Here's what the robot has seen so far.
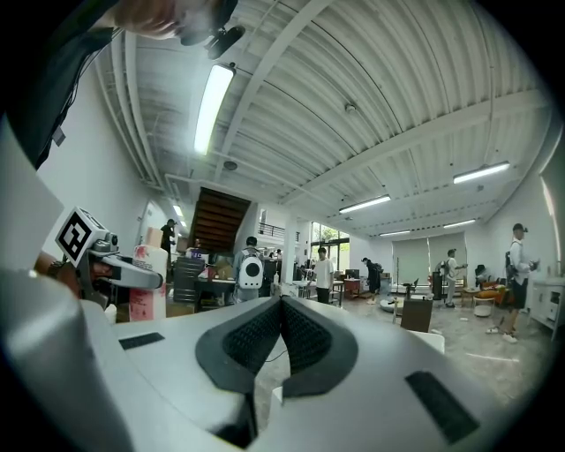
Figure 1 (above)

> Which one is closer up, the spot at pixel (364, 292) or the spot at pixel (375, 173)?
the spot at pixel (375, 173)
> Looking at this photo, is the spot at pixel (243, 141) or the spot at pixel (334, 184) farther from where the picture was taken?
the spot at pixel (334, 184)
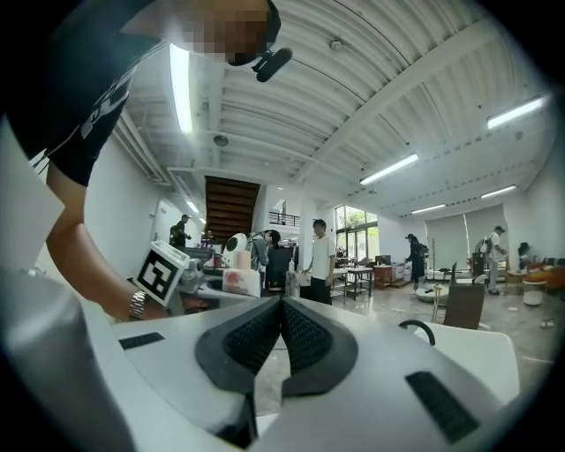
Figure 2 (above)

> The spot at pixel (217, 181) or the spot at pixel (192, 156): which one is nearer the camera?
the spot at pixel (192, 156)
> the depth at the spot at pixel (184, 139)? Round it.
approx. 6ft
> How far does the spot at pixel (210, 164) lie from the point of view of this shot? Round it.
approx. 8ft
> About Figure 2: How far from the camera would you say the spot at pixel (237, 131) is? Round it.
approx. 6ft
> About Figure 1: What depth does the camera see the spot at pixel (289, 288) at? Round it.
approx. 9ft
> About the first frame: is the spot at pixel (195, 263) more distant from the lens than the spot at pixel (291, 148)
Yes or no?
yes
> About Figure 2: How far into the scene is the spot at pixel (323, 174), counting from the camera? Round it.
approx. 10ft
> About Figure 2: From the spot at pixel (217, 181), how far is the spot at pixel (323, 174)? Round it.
approx. 9ft
